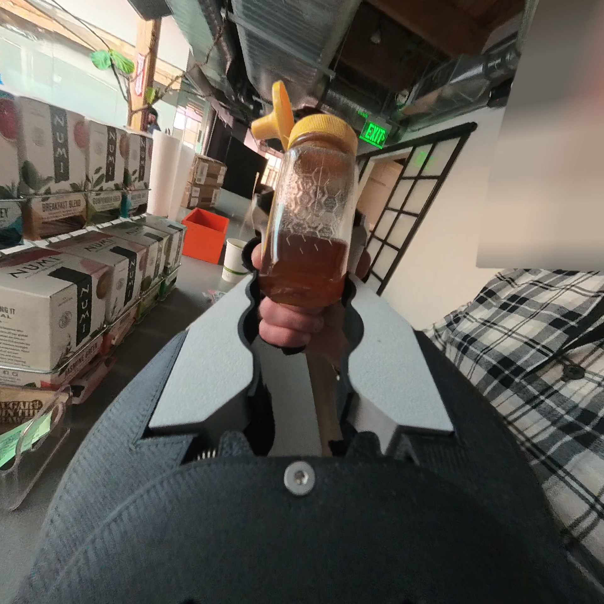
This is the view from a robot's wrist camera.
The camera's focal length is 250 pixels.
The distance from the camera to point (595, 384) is 0.18 m.
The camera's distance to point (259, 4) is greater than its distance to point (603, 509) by 1.85 m.
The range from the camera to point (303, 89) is 3.32 m.
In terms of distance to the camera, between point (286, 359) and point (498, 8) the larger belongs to point (498, 8).
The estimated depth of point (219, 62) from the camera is 3.79 m.
